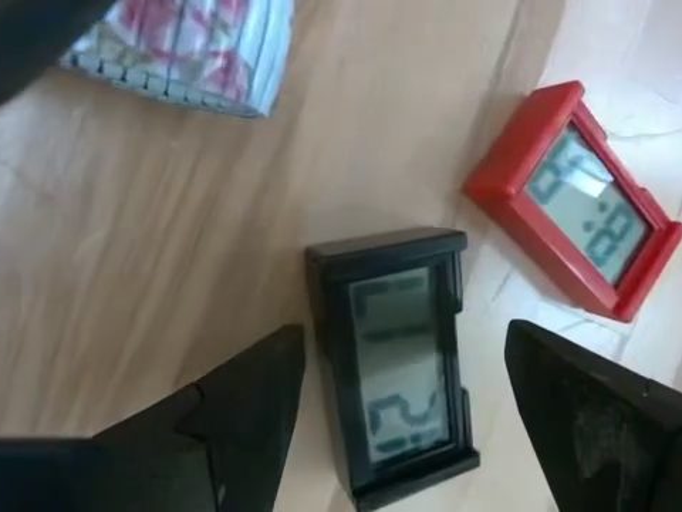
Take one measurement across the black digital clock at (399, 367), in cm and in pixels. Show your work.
Physical size ≈ 3.3 cm
Edges: (325, 377), (458, 361)
Size in the image = √((458 − 325)² + (377 − 361)²) = 134 px
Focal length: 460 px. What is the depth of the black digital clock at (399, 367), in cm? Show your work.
Depth = focal length × physical size ÷ size in the image = 460 × 3.3 ÷ 134 = 11.3 cm
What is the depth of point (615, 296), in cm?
13.0
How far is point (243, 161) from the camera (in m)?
0.101
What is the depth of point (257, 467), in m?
0.074
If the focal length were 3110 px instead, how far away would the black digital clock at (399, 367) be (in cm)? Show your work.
Depth = focal length × physical size ÷ size in the image = 3110 × 3.3 ÷ 134 = 76.6 cm
